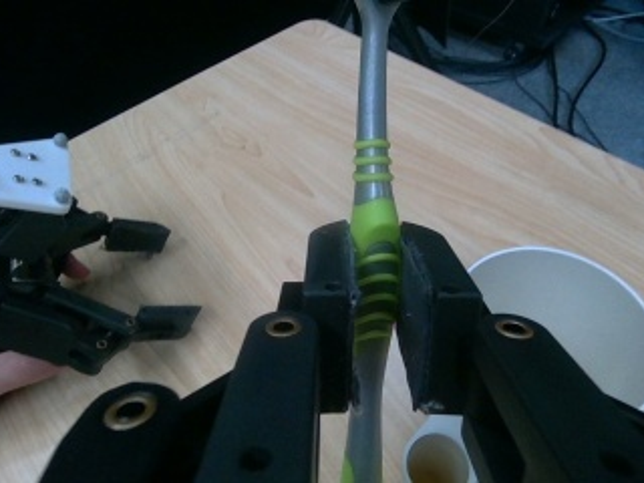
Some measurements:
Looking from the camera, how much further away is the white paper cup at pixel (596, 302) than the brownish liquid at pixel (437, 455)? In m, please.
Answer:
0.033
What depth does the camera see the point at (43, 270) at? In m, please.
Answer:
0.231
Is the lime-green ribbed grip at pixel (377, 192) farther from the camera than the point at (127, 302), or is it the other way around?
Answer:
point at (127, 302)
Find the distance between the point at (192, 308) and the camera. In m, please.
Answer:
0.272
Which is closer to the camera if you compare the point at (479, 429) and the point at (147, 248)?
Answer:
point at (479, 429)
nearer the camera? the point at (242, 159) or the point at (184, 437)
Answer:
point at (184, 437)
